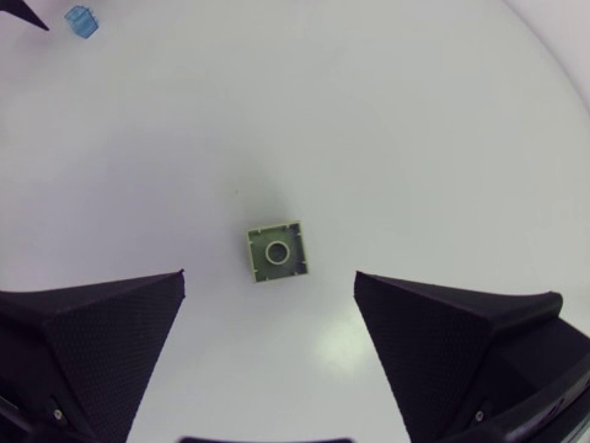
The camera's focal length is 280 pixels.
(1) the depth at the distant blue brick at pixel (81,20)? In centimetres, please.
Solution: 16.3
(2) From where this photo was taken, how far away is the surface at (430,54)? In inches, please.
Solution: 8.7
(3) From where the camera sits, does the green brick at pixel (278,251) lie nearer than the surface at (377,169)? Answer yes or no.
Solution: Yes.
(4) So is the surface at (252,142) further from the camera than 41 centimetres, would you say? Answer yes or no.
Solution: No.
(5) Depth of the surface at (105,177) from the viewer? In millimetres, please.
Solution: 169
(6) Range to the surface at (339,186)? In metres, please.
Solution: 0.188
